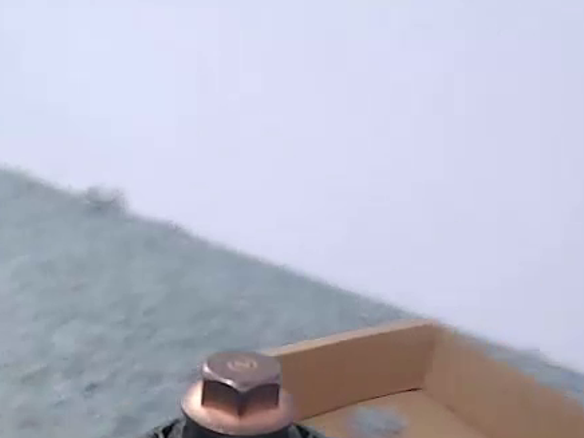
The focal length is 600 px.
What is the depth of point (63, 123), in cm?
51.8
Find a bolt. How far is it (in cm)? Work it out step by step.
Position in the image: (241, 382)
Edges: (202, 384), (280, 384)
Size in pixels = 280 - 202 = 78 px
True size: about 1.4 cm
Distance = focal length * true size / size in pixels = 600 * 1.4 / 78 = 10.8 cm
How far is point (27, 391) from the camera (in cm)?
26.7
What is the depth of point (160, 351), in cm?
31.6
